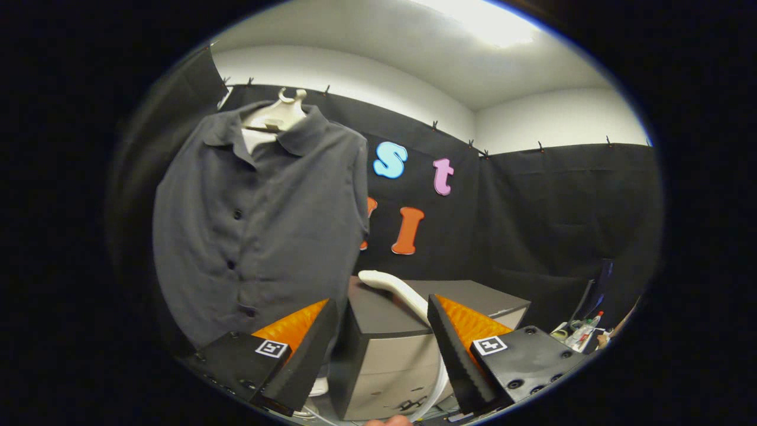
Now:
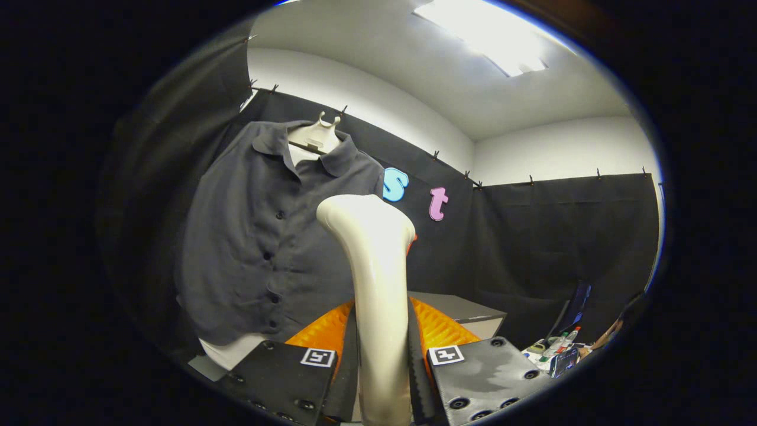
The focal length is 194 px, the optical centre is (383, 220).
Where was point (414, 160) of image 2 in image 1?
[411, 131]
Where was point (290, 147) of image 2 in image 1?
[245, 132]
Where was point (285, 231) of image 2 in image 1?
[245, 233]
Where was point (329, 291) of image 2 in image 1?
[309, 299]
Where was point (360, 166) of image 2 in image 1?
[332, 139]
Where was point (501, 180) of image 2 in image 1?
[509, 147]
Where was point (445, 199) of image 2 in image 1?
[450, 170]
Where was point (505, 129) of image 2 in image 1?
[504, 97]
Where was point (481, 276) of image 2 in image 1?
[498, 253]
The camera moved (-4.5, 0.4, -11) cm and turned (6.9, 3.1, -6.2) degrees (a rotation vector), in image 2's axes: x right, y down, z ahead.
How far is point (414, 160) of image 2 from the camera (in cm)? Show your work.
Match in image 1: (411, 131)
Lens distortion: too large to triangulate
Estimated depth: about 132.2 cm
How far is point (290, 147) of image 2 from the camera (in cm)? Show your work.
Match in image 1: (245, 132)
Lens distortion: too large to triangulate
Estimated depth: about 38.4 cm
